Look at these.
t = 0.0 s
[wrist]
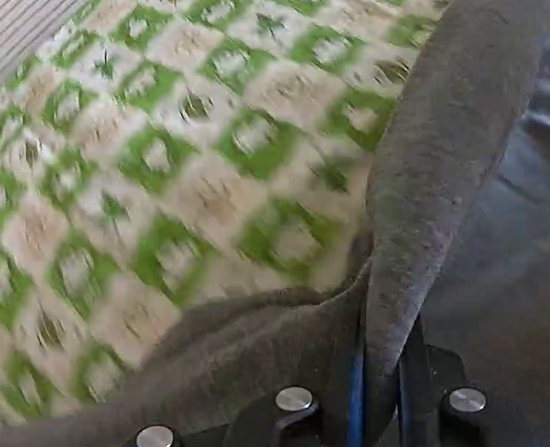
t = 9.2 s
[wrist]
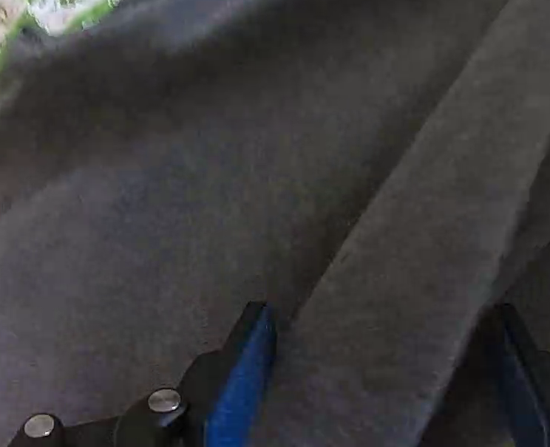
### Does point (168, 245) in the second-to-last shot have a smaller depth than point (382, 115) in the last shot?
No

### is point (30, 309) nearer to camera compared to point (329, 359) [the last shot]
No

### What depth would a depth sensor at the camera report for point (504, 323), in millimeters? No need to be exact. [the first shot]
180 mm

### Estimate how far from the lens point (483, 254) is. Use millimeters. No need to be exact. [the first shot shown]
199 mm

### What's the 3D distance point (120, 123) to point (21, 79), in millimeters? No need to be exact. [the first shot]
137 mm

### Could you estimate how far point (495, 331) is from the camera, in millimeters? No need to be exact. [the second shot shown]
94 mm

